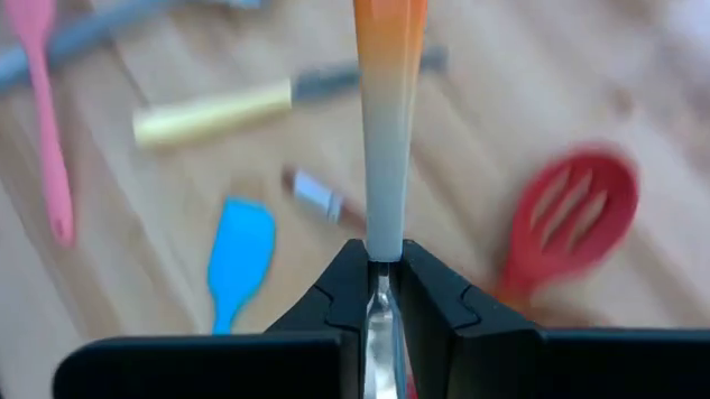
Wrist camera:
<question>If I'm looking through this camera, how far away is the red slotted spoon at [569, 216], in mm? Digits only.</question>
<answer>213</answer>
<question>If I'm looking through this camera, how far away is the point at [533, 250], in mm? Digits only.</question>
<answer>206</answer>
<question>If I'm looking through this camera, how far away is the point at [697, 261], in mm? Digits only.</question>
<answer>210</answer>
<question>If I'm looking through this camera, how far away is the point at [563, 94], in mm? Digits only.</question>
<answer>229</answer>
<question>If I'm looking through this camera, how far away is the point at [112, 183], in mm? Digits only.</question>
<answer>255</answer>
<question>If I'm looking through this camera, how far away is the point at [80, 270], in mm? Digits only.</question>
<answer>250</answer>
